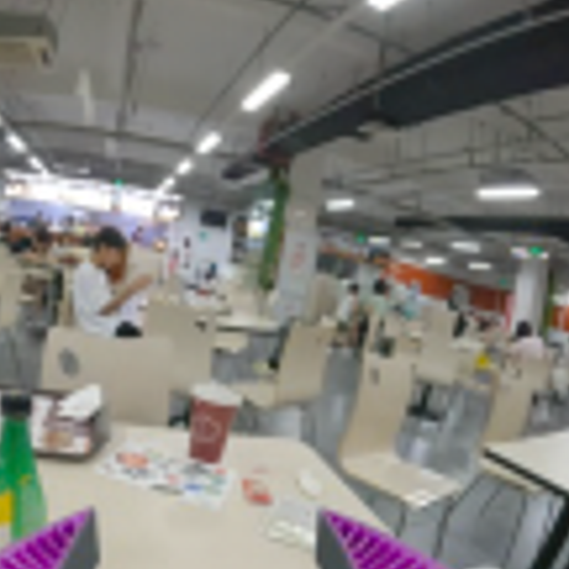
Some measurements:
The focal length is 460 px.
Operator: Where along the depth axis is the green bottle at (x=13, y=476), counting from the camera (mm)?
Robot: 317
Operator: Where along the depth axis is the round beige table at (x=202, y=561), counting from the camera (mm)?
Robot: 475
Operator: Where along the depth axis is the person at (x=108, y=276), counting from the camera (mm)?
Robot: 2835
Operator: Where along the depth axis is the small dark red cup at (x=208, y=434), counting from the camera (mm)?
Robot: 760
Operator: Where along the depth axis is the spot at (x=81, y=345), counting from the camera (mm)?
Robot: 1040
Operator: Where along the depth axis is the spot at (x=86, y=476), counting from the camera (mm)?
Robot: 604
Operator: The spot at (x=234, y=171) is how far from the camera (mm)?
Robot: 7678
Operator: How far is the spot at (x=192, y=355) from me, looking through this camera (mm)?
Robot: 2001
